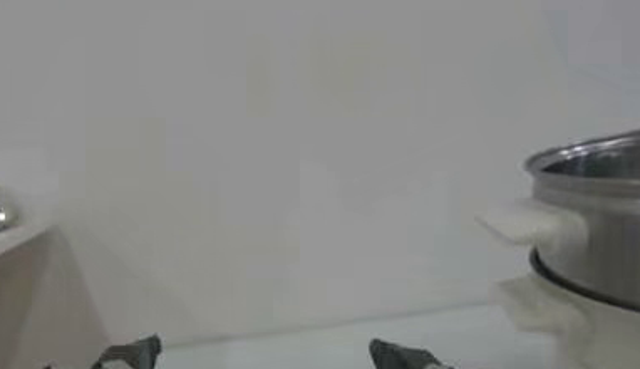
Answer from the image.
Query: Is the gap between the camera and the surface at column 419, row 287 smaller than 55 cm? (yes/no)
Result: No
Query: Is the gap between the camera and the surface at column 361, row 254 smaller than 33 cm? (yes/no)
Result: No
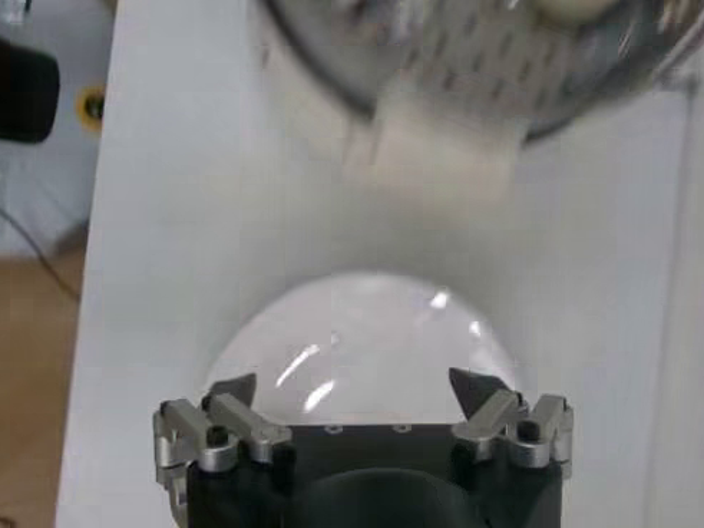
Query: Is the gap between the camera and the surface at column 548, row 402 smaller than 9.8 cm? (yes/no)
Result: No
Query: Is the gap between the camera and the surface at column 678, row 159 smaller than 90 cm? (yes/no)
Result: Yes
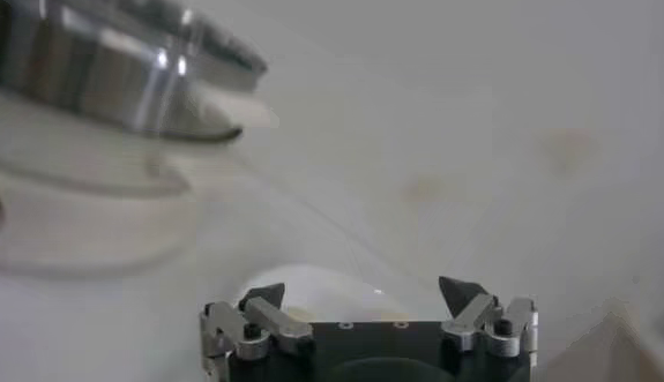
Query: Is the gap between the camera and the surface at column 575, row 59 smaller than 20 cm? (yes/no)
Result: No
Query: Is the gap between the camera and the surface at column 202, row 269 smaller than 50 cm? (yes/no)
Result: Yes
